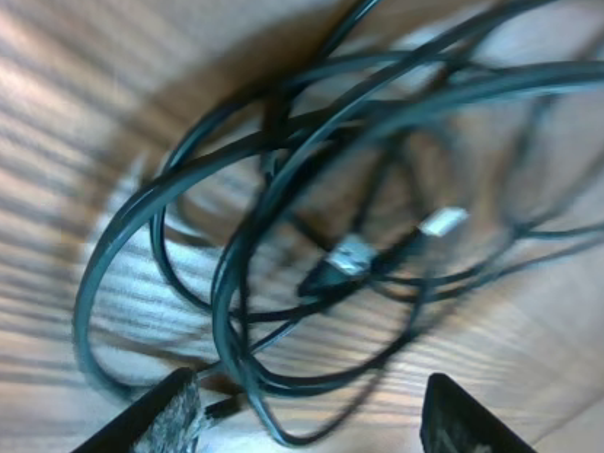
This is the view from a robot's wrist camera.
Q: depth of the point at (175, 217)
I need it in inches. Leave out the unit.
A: 5.1
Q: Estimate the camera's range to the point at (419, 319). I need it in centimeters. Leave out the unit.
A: 24.0
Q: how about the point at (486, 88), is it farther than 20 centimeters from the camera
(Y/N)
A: N
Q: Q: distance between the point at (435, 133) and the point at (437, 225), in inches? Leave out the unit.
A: 1.9
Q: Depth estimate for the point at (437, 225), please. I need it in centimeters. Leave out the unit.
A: 18.4
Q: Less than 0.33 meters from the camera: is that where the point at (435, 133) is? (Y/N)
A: Y
